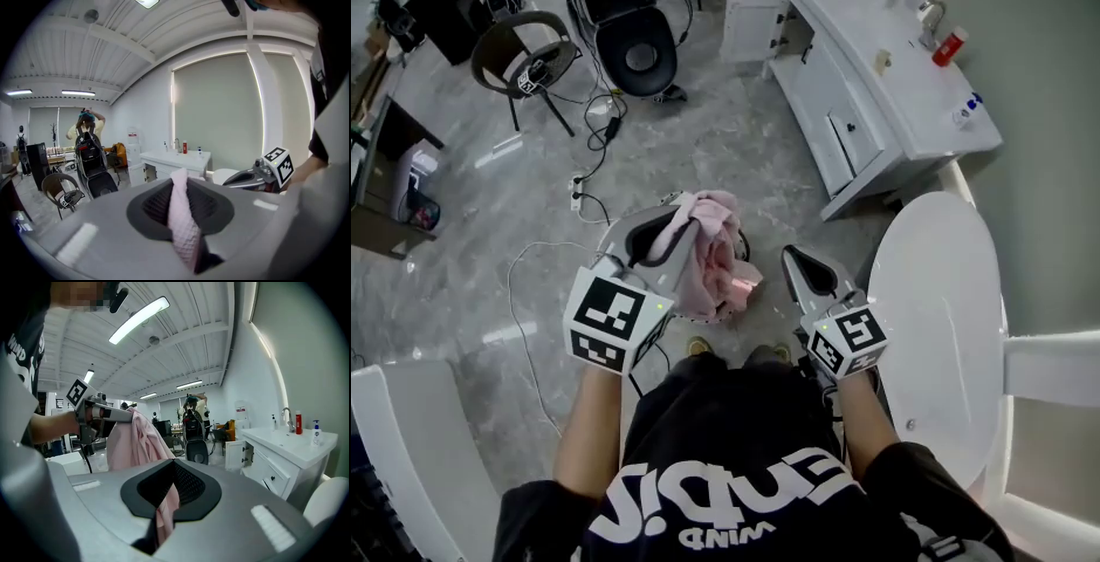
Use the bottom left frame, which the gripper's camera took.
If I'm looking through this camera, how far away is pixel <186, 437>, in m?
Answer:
Around 1.150 m.
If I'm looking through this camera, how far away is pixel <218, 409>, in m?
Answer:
Around 4.054 m.
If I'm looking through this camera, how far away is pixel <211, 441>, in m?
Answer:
Around 3.020 m.
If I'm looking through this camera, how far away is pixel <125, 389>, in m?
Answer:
Around 3.704 m.
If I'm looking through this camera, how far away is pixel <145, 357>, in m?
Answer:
Around 1.690 m.
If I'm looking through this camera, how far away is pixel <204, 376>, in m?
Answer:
Around 3.333 m.
